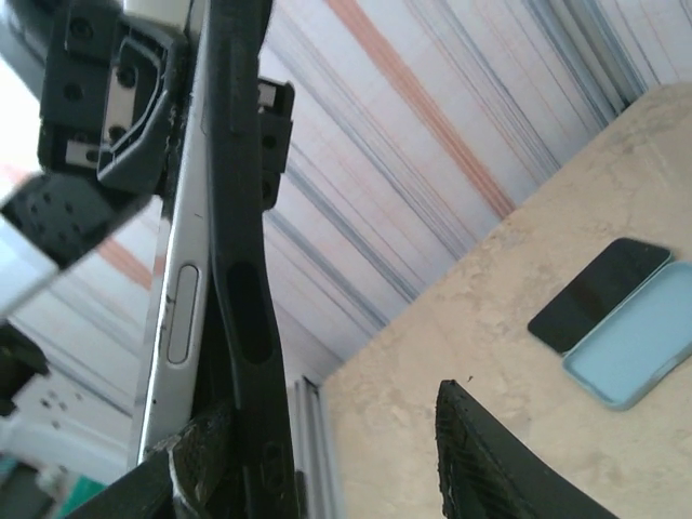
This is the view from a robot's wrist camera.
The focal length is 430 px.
**Question:** The silver-edged phone at [176, 324] — depth in m? Number only.
**Answer:** 0.079

**Question:** Distance of the case wall at [243, 270] from camera < 0.1m?
**Answer:** Yes.

**Question:** So how far is the spot at [211, 268] from the case wall at [243, 270] in m? Number only.
**Answer:** 0.007

**Question:** Let me know the depth of the spot at [582, 368]. [m] Number only.
**Answer:** 0.394

**Question:** So how far away from us is the spot at [515, 75] in this picture in m? Number only.
**Answer:** 0.680

**Question:** Please report the distance between the lens and the spot at [85, 43]. [m] Number only.
**Answer:** 0.161

